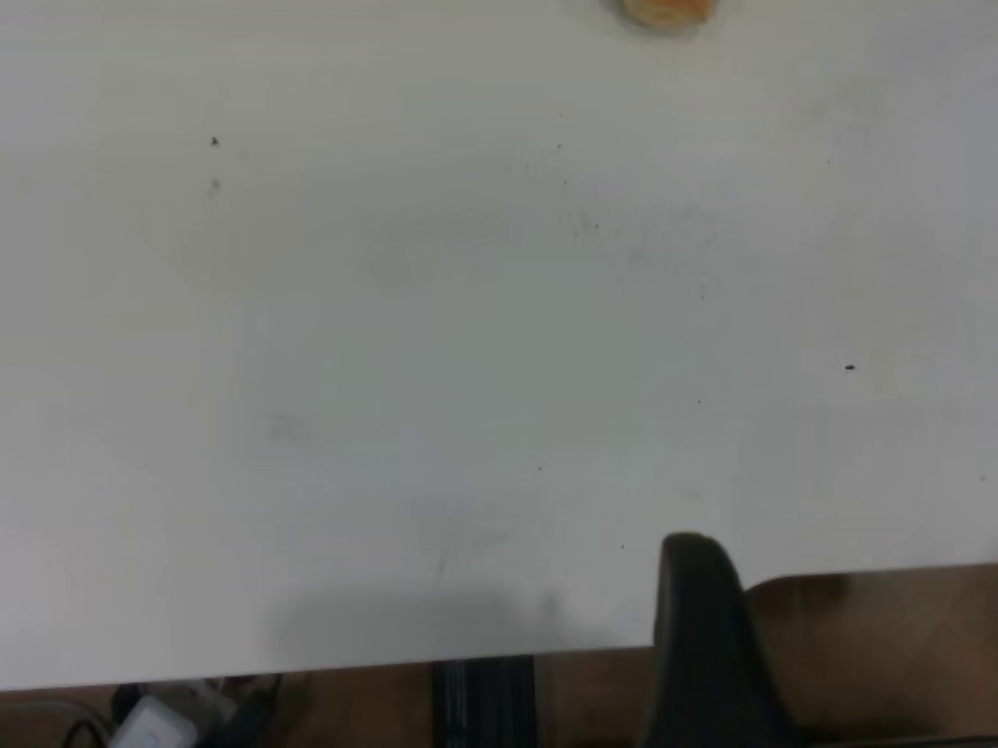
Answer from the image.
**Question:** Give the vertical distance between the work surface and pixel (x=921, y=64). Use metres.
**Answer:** Its height is 0.00 meters.

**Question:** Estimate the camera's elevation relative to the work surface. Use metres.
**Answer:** The camera is at 0.41 meters.

